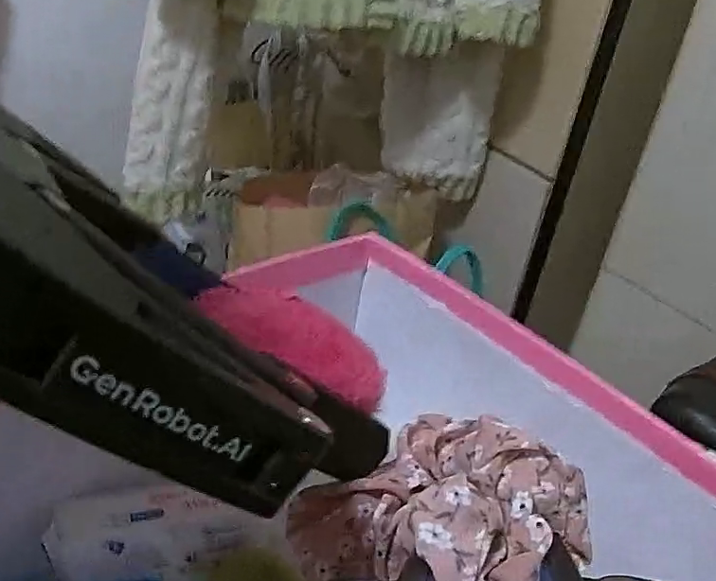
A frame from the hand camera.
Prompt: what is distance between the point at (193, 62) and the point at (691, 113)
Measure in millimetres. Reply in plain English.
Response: The straight-line distance between the point at (193, 62) and the point at (691, 113) is 625 millimetres.

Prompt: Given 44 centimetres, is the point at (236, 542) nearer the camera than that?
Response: yes

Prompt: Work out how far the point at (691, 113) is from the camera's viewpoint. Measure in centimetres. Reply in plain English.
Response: Measured from the camera, the point at (691, 113) is 77.6 centimetres away.

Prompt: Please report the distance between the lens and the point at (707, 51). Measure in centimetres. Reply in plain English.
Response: The distance from the camera to the point at (707, 51) is 74.0 centimetres.

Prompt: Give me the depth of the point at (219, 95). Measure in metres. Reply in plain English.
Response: The point at (219, 95) appears at a camera distance of 0.945 metres.

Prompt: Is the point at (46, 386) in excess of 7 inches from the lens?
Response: no

